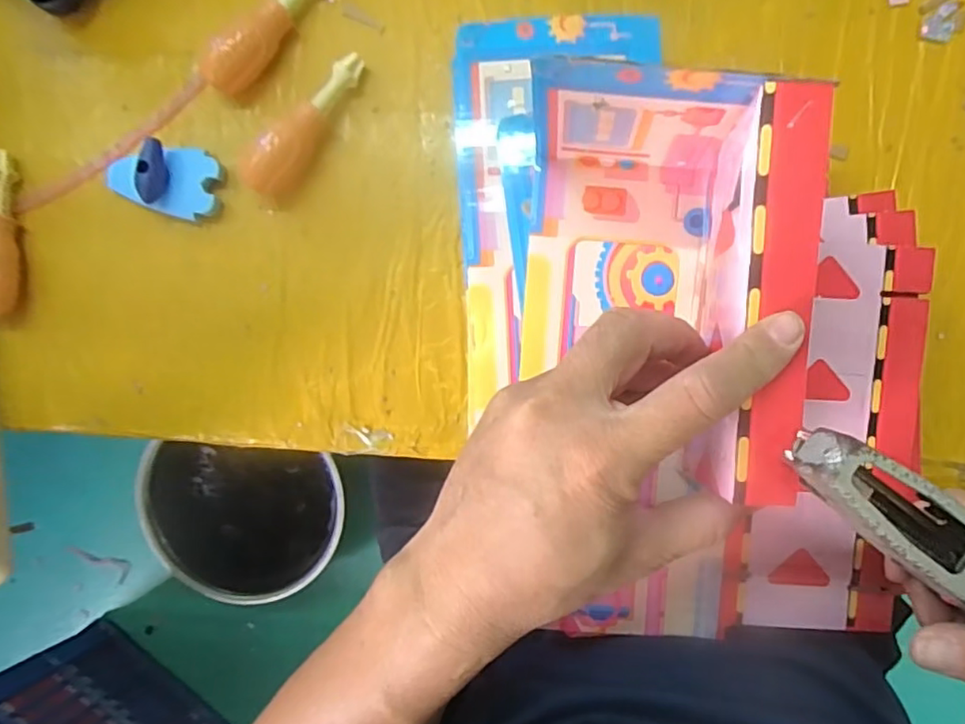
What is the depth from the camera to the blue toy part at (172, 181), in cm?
35.4
